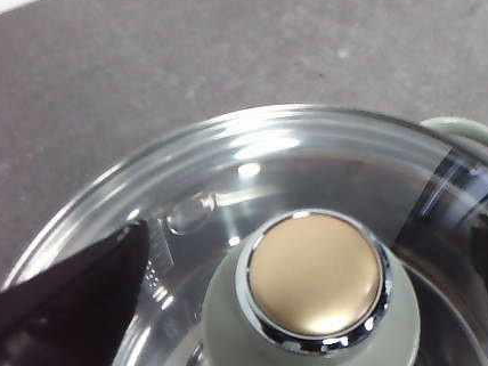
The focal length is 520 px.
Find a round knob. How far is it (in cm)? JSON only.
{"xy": [312, 281], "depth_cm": 15.4}
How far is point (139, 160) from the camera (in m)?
0.250
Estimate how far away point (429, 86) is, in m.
0.486
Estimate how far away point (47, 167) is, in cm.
41.8
